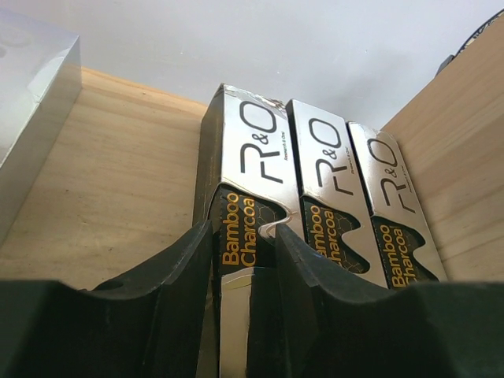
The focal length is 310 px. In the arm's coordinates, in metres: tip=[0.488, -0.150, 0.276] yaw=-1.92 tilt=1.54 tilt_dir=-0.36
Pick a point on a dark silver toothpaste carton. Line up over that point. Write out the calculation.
Dark silver toothpaste carton: at (246, 179)
Spot straight below the gripper: (243, 229)
Offset right in the picture ~ -0.001 m
Offset up in the picture ~ 0.026 m
Picture right, in the arm's axes = (cos(yaw), sin(yaw)) = (cos(-1.92), sin(-1.92)) = (-0.342, -0.940)
Picture up, in the arm's axes = (-sin(yaw), cos(yaw)) = (0.940, -0.342)
Move = offset right * picture right + offset up * picture up = -0.001 * (-0.342, -0.940) + 0.026 * (0.940, -0.342) = (0.025, -0.008) m
Target = tip + move = (0.488, -0.150) + (0.025, -0.008) = (0.513, -0.158) m
Length of the move = sqrt(0.025**2 + (-0.008)**2) = 0.026 m
Lined up to begin with (within 0.02 m)? 0.026 >= 0.02, so no
